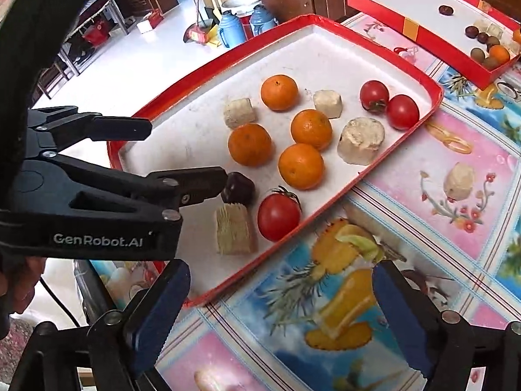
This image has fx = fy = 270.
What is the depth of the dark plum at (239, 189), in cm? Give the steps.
Actual size ~ 2.2 cm
Edges: (235, 203), (245, 176)
Size in pixels = sqrt((245 - 235)**2 + (203 - 176)**2) = 29 px
Depth = focal length * actual size / size in pixels = 270 * 2.2 / 29 = 20.5 cm
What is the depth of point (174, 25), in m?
2.325
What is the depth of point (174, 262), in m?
0.100
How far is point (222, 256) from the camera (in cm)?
20.1
